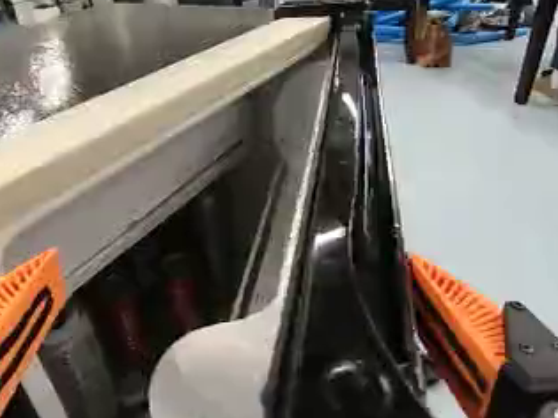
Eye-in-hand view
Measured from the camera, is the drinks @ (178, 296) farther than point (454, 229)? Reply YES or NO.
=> NO
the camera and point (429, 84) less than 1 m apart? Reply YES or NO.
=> NO
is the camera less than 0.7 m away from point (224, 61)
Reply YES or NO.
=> YES
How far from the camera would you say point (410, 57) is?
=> Approximately 2.94 m
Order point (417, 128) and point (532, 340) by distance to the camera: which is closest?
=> Point (532, 340)
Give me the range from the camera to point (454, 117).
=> Approximately 2.18 m
